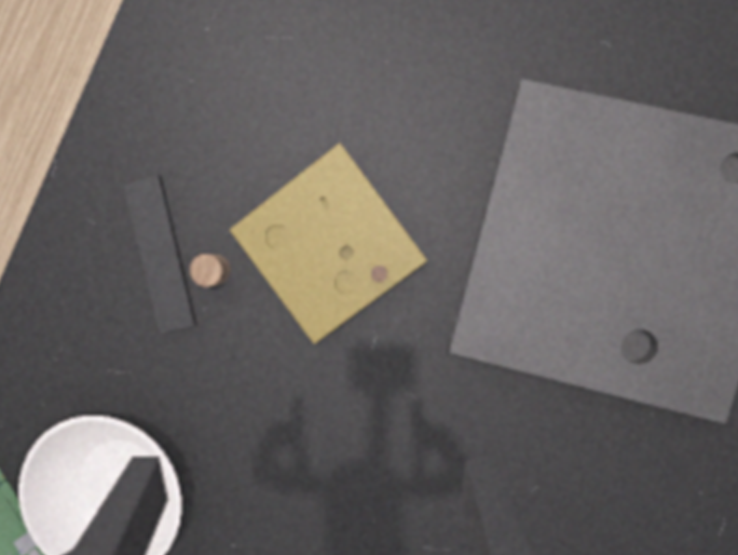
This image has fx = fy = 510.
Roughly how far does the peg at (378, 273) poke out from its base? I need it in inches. 0.3
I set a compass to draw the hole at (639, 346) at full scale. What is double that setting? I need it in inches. 1.0
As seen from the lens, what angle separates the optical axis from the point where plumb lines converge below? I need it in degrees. 4
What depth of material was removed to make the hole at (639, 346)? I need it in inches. 0.5
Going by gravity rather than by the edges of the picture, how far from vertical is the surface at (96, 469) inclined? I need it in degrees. 89
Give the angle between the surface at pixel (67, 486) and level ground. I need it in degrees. 39
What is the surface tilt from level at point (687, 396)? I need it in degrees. 0
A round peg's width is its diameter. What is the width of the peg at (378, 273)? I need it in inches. 0.5
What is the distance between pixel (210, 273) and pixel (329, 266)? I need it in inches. 3.7
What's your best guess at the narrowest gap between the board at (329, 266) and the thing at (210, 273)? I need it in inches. 0.8
